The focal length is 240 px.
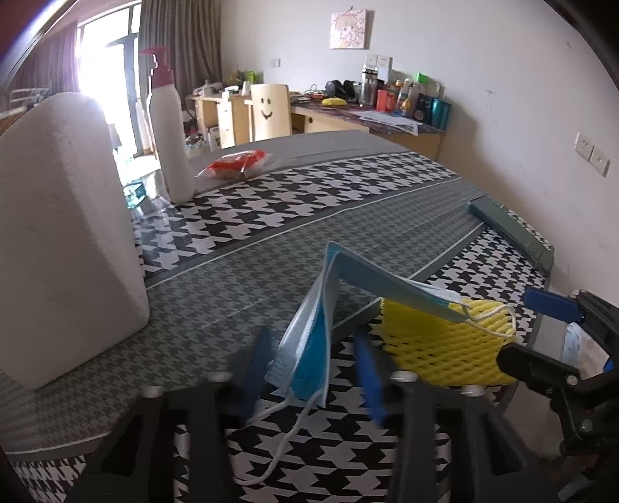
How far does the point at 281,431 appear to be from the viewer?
0.349ft

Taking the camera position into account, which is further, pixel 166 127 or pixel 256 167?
pixel 256 167

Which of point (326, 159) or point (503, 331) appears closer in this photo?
point (503, 331)

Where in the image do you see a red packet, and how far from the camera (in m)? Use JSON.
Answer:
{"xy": [236, 165], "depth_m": 0.285}

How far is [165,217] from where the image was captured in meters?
0.23

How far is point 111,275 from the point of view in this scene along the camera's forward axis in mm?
102

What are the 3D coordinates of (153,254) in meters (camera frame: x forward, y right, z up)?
(0.192, -0.151, 0.014)

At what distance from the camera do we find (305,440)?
0.341 feet

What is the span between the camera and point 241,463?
91mm

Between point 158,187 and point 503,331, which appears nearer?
point 503,331

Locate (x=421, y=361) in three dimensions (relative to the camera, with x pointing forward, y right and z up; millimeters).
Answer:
(126, 66, -55)

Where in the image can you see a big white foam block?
[66,232]

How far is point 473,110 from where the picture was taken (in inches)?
27.22

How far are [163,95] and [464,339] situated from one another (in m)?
0.35

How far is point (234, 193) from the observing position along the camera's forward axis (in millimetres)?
268

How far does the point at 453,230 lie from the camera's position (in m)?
0.25

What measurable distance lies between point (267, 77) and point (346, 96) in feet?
4.30

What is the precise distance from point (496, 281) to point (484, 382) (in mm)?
127

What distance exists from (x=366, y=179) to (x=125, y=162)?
3819 millimetres

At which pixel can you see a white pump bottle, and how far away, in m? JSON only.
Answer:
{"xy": [170, 128], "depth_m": 0.188}
